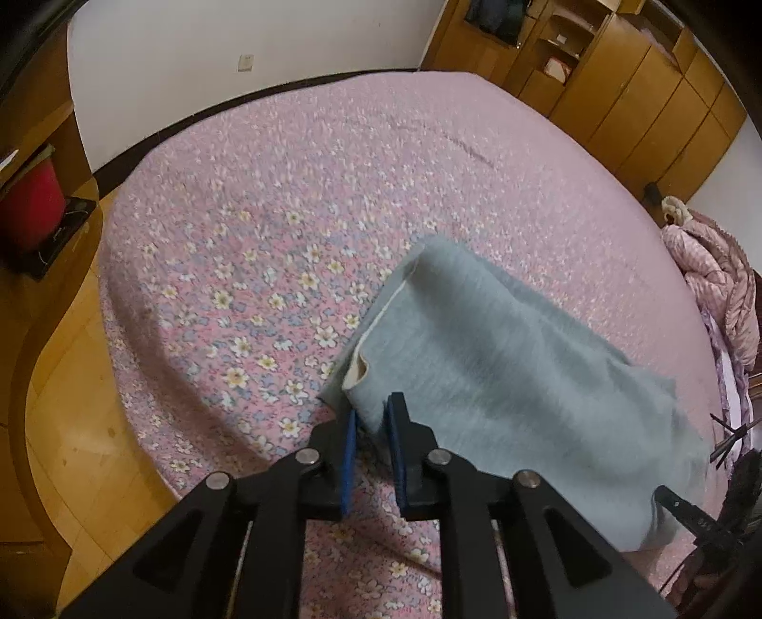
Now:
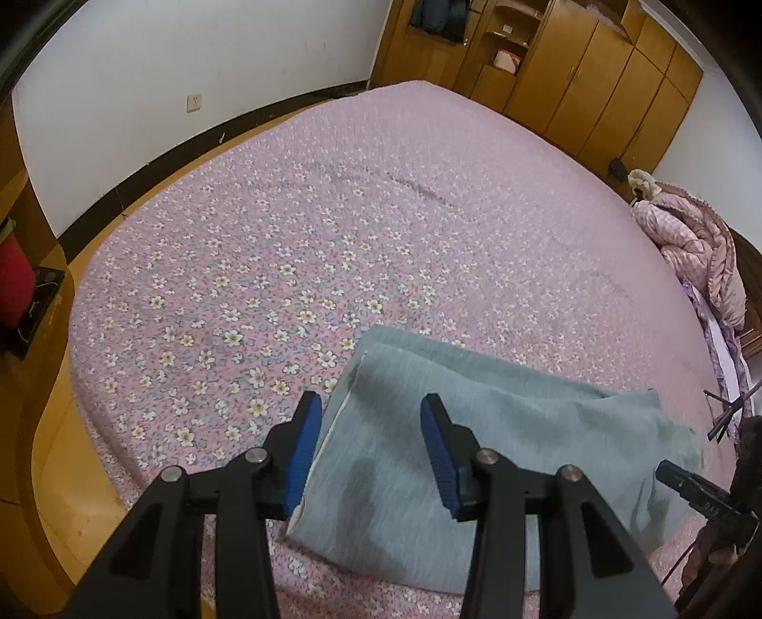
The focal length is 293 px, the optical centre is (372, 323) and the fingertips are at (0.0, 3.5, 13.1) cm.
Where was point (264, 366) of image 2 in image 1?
[322, 244]
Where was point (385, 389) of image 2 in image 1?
[443, 279]
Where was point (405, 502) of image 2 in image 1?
[447, 402]
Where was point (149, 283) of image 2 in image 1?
[211, 170]
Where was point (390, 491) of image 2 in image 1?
[434, 387]
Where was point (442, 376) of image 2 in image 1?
[497, 285]
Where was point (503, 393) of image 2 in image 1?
[548, 323]
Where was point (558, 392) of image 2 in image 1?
[593, 343]
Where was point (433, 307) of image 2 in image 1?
[482, 236]
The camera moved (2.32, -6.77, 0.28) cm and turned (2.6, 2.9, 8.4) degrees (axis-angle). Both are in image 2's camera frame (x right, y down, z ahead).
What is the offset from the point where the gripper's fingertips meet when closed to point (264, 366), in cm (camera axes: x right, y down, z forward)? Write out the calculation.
Same point in image 1: (322, 244)
Lens distortion: small
Without the rotation = (322, 244) rotated by (-2.6, -2.9, -8.4) degrees = (297, 266)
Disparity in y = 266 - 366 = -100 px
Pixels from centre = 266 - 323 = -57 px
Depth = (focal length × move down - pixels from centre × move ahead) / disparity = (293 × (-6.77) - (-57) × 0.28) / (-100) = (-1983.61 - (-15.96)) / (-100) = -1967.65 / (-100) = 19.7 cm
Right of the camera ≈ -7.7 cm
Down from the camera ≈ 3.0 cm
Offset = (right, down, depth) - fingertips = (-7.7, 3.0, 19.7) - (0.0, 3.5, 13.1) = (-7.7, -0.5, 6.6) cm
Between the fingers? no
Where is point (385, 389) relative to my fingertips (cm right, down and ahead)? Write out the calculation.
Same point in image 1: (443, 279)
Lens distortion: small
Without the rotation = (443, 279) rotated by (-2.6, -2.9, -8.4) degrees = (421, 284)
Disparity in y = 284 - 389 = -105 px
Pixels from centre = 284 - 323 = -39 px
Depth = (focal length × move down - pixels from centre × move ahead) / disparity = (293 × (-6.77) - (-39) × 0.28) / (-105) = (-1983.61 - (-10.92)) / (-105) = -1972.69 / (-105) = 18.8 cm
Right of the camera = (x - centre x) × depth / focal length = (385 - 372) × 18.8 / 293 = 0.8 cm
Down from the camera = (y - centre y) × depth / focal length = (389 - 323) × 18.8 / 293 = 4.2 cm
Offset = (right, down, depth) - fingertips = (0.8, 4.2, 18.8) - (0.0, 3.5, 13.1) = (0.8, 0.7, 5.7) cm
Between the fingers? no
